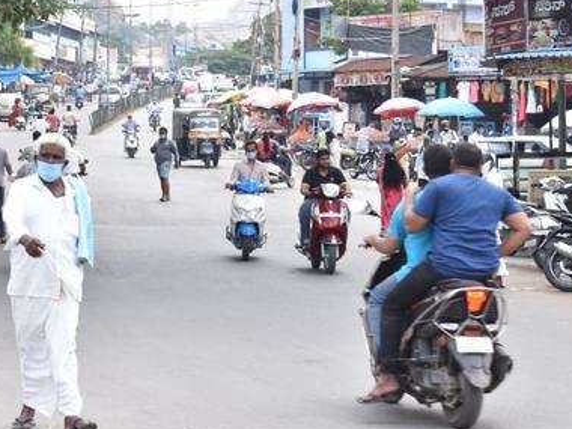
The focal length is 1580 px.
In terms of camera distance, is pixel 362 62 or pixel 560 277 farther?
pixel 362 62

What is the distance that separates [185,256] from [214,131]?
3140 centimetres

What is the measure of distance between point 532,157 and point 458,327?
18.1 meters

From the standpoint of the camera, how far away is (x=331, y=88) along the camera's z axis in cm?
7602

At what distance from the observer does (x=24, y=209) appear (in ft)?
27.1

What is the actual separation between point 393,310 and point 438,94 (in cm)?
4646

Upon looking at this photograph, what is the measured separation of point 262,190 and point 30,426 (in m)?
12.6

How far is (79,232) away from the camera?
8.33 meters

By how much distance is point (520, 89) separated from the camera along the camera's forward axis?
42.2m

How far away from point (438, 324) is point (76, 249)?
6.55 feet

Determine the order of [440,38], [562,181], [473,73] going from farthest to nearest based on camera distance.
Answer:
[440,38], [473,73], [562,181]

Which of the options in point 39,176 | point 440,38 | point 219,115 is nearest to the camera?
point 39,176

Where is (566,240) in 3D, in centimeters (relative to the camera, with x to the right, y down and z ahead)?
(320, 29, 1802)

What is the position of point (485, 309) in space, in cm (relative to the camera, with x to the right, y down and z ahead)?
(108, 51, 853)

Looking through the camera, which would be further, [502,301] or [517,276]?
[517,276]

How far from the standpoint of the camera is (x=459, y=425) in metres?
8.61

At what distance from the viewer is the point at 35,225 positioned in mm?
8240

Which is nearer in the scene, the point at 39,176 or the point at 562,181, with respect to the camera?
the point at 39,176

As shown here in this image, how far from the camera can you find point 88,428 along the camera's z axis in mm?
8083

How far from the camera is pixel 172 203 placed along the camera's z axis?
33.4 meters

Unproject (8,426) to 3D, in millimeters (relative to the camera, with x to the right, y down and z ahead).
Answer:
(-1504, 1149, 8599)

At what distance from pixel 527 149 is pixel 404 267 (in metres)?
24.2

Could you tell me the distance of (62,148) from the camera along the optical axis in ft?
27.3
